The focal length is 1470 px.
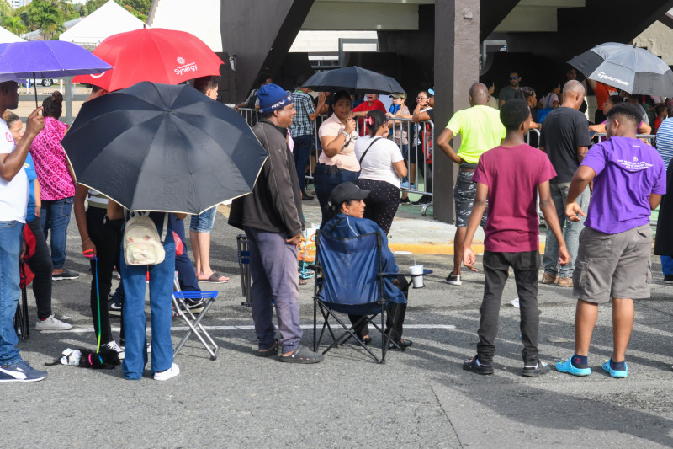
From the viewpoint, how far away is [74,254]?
1810 centimetres

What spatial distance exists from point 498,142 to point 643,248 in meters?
5.34

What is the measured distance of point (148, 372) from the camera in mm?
10340

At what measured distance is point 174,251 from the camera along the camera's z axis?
1016 centimetres

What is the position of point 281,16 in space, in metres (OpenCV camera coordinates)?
(-0.97, -3.68, 25.99)

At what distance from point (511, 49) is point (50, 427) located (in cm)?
2738

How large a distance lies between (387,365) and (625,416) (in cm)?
228

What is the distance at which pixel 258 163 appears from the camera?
9.75 meters

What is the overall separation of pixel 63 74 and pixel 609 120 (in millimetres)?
3855

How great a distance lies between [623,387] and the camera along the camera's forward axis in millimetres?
9810

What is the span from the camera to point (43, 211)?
15556 mm

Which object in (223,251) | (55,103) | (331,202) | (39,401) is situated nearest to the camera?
(39,401)

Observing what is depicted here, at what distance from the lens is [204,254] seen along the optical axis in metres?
15.3

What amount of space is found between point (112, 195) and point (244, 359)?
2444 millimetres

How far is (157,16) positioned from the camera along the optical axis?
144 feet

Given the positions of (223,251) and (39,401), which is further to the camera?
(223,251)

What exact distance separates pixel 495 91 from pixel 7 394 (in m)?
25.7

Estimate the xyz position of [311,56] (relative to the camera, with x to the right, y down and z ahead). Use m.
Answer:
(-0.76, -5.17, 45.10)

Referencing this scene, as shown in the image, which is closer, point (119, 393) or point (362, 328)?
point (119, 393)

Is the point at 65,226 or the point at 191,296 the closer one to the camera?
the point at 191,296

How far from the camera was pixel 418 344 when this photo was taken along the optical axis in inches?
461

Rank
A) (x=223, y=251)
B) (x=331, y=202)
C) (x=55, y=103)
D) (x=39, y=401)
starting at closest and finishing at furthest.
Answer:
1. (x=39, y=401)
2. (x=331, y=202)
3. (x=55, y=103)
4. (x=223, y=251)

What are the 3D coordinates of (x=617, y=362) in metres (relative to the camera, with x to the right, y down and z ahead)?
(1.95, 0.96, 10.20)
